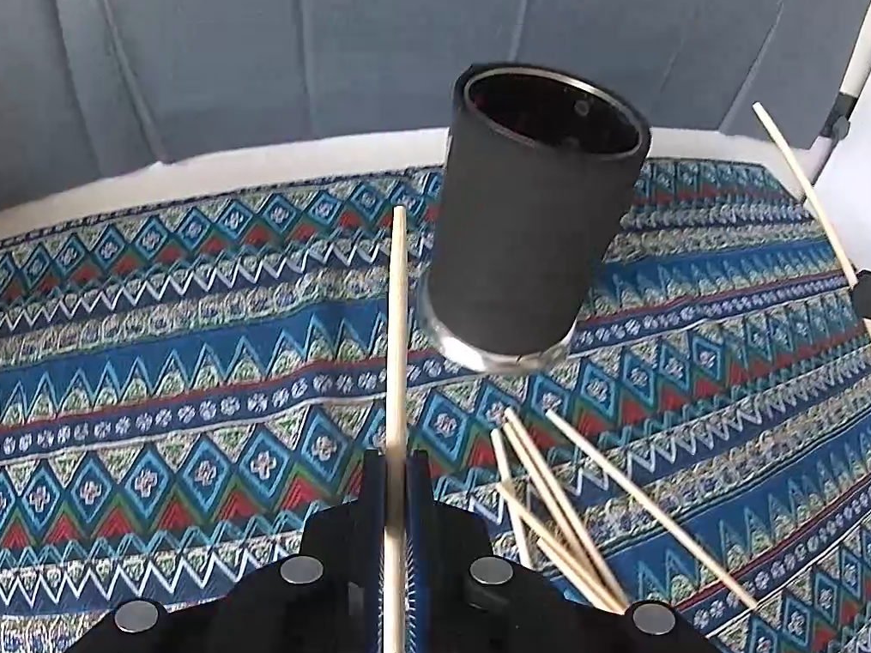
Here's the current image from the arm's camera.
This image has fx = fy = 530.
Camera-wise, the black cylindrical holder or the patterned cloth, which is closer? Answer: black cylindrical holder
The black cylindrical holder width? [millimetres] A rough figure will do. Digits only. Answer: 99
